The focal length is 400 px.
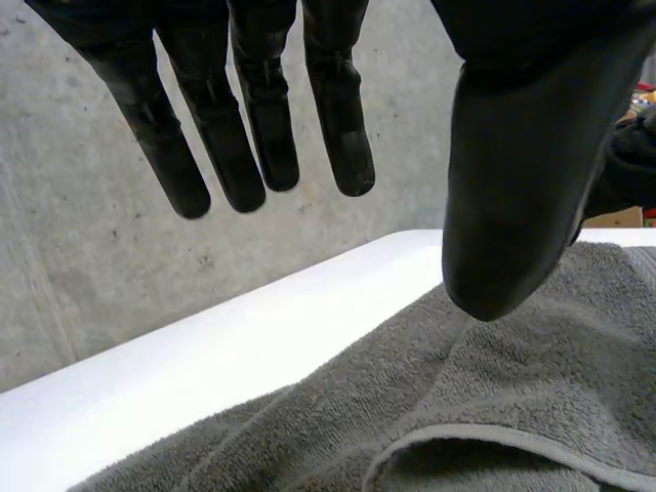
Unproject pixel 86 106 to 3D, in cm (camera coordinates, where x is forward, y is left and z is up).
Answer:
(53.0, 32.2, 19.1)

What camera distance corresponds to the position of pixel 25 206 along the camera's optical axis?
1.618ft

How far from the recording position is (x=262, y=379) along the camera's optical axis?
0.375m

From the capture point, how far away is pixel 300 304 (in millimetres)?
559

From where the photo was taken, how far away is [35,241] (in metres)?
0.501

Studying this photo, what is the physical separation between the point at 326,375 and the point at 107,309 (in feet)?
1.422

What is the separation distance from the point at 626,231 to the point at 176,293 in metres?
0.660

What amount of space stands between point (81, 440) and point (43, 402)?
0.440 feet

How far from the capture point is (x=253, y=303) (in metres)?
0.608

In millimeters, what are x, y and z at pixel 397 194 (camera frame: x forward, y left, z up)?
(892, -151, 122)

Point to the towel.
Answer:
[513,410]

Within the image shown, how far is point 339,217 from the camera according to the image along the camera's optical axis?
0.798m

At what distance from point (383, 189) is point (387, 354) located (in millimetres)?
647

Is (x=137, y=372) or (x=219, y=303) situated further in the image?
(x=219, y=303)

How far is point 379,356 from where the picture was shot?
0.839ft

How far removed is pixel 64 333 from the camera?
52.3 cm

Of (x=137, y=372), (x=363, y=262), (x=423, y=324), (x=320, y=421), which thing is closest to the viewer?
(x=320, y=421)

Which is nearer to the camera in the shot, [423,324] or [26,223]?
[423,324]
